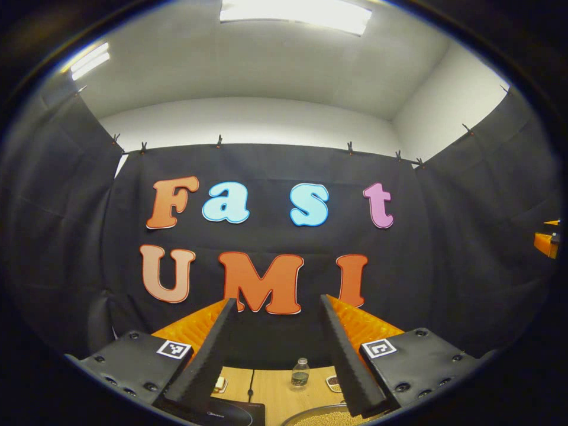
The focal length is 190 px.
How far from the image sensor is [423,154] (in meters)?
1.736

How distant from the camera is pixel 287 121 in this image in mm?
1971

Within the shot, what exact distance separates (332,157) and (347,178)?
167 millimetres

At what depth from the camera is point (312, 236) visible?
747mm

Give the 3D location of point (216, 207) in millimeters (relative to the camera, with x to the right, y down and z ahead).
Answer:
(-285, -28, 759)

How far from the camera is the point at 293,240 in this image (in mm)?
733

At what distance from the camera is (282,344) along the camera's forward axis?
620mm

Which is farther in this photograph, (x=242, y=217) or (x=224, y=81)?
(x=224, y=81)

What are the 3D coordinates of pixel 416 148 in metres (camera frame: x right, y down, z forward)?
(1.729, -0.947, 1.858)

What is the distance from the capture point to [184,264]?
2.205 feet

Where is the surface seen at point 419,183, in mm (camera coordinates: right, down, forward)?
(835, -206, 925)

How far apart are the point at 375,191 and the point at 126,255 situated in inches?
49.81

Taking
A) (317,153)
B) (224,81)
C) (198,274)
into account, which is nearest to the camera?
(198,274)

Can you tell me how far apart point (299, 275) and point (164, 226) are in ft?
2.040

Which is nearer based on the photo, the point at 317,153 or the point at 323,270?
the point at 323,270

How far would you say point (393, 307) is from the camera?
26.20 inches

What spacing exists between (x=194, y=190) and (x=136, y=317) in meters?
0.789

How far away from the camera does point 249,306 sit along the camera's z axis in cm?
64.3

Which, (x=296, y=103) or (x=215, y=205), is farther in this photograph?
(x=296, y=103)

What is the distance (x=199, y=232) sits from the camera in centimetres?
71.5

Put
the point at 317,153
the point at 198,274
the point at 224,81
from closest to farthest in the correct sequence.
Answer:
the point at 198,274, the point at 317,153, the point at 224,81

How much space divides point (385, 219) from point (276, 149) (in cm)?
67.5

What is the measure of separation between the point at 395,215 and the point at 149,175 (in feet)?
4.246
